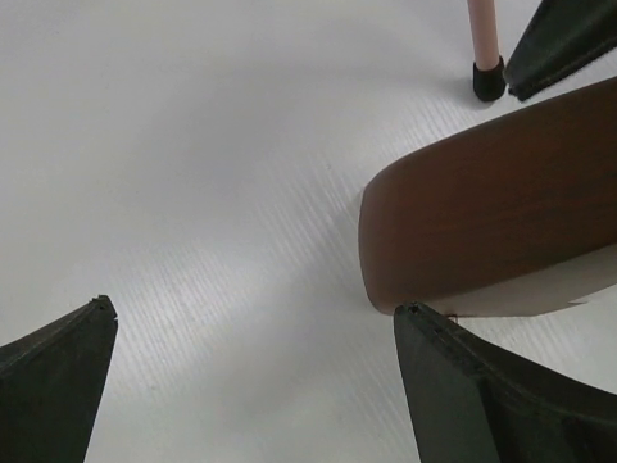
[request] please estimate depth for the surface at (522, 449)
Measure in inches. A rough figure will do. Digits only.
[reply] 3
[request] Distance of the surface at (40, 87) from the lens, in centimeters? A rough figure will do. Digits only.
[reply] 32
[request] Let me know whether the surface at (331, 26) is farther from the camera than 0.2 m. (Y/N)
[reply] Y
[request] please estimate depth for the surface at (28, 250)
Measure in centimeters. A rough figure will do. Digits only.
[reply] 30
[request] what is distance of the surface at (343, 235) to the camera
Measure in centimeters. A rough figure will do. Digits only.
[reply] 31
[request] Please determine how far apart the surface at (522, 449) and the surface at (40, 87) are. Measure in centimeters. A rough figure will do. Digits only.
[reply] 34
